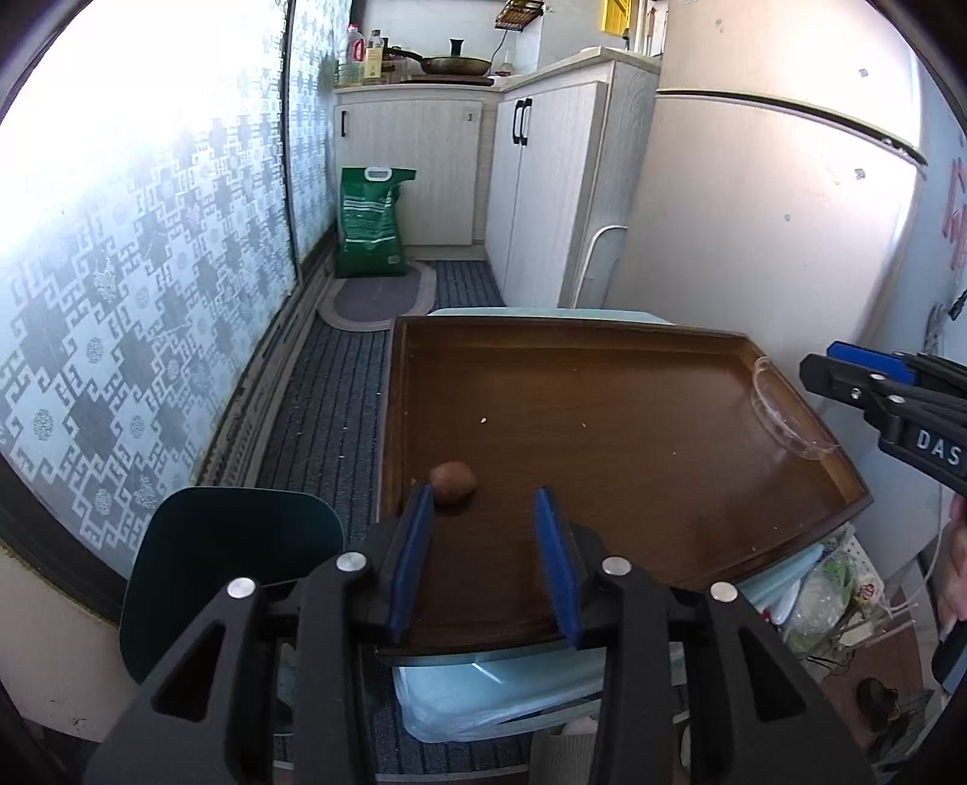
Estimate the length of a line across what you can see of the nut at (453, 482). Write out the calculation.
Physical size ≈ 1.7 cm
Edges: (447, 462), (460, 503)
Apparent size = √((460 − 447)² + (503 − 462)²) = 43 px
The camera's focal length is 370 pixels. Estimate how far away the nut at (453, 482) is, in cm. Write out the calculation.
Depth = focal length × physical size / apparent size = 370 × 1.7 / 43 = 14.6 cm
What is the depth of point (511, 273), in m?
1.005
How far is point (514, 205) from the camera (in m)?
0.912
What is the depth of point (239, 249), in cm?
56.7
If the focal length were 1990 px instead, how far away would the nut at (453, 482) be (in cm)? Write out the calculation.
Depth = focal length × physical size / apparent size = 1990 × 1.7 / 43 = 78.7 cm
